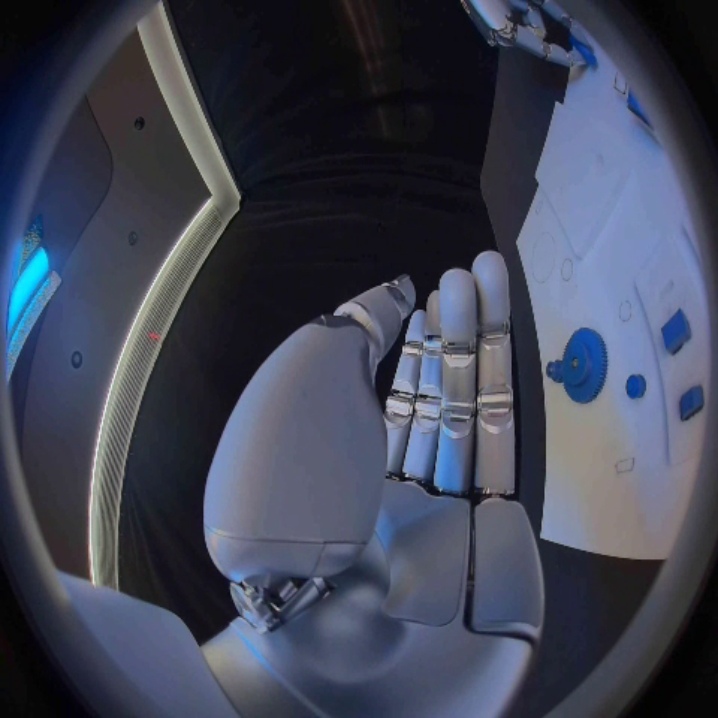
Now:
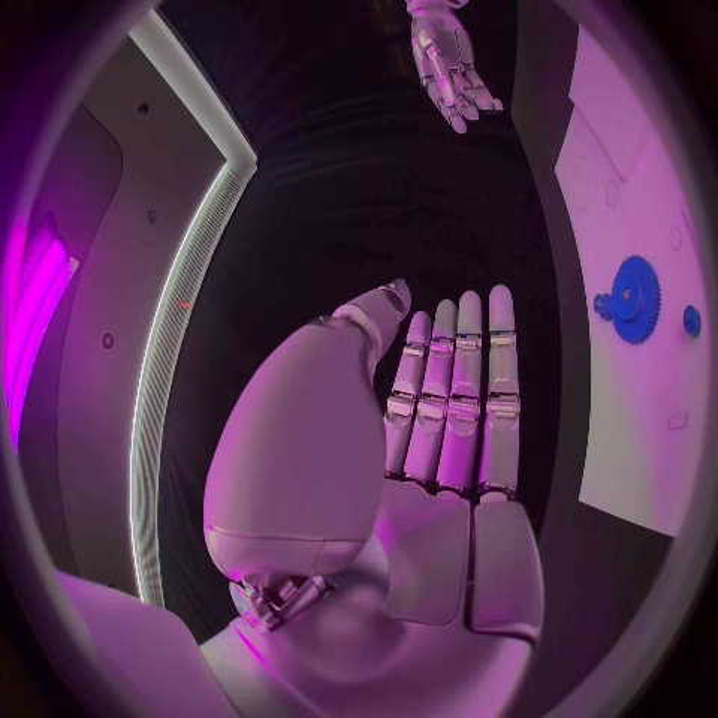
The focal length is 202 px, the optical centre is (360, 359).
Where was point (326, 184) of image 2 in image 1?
[304, 236]
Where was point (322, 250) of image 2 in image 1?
[295, 302]
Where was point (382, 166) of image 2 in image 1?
[358, 223]
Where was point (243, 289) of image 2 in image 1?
[215, 330]
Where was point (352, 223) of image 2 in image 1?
[325, 278]
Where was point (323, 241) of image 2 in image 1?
[297, 293]
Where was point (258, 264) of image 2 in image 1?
[231, 307]
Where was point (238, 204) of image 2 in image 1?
[218, 241]
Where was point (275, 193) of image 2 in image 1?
[255, 237]
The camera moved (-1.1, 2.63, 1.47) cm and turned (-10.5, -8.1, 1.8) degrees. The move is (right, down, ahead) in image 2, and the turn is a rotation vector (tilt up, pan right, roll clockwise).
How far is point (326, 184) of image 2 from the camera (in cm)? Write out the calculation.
In image 1: (304, 236)
Lens distortion: too large to triangulate
Depth ≈ 85.9 cm
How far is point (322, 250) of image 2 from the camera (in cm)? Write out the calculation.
In image 1: (295, 302)
Lens distortion: too large to triangulate
Depth ≈ 76.7 cm
